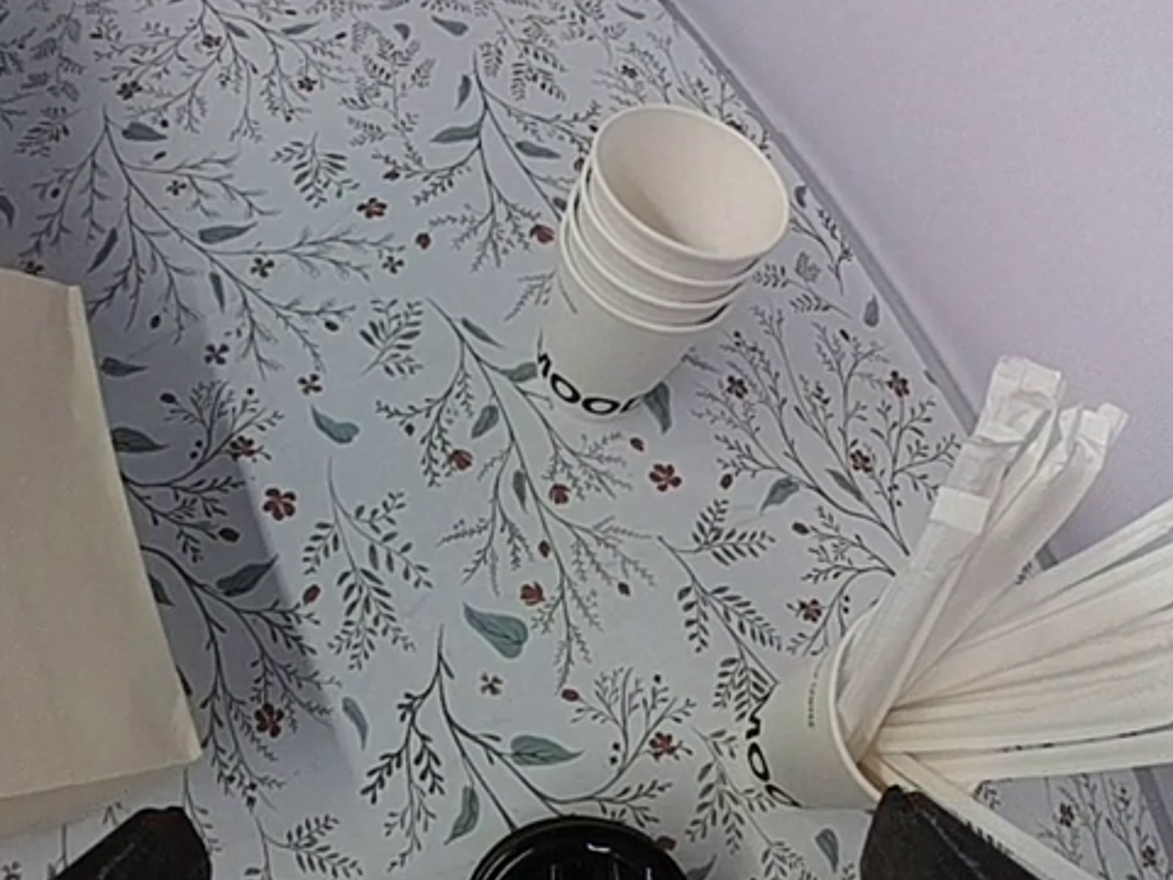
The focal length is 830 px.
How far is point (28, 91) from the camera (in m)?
0.486
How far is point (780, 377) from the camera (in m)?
0.491
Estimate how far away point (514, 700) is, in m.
0.370
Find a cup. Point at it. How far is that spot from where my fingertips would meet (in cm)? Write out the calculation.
Where the fingertips would meet: at (530, 857), depth ~ 9.3 cm
Cup: at (687, 194), depth ~ 36.8 cm
Forward = object depth - fingertip depth = 36.8 - 9.3 = 27.5 cm
Right of the fingertips ~ 7.6 cm
Down from the fingertips ~ -16.1 cm
Straight-line distance = sqrt(forward**2 + right**2 + down**2) = sqrt(27.5**2 + 7.6**2 + (-16.1)**2) = 32.8 cm
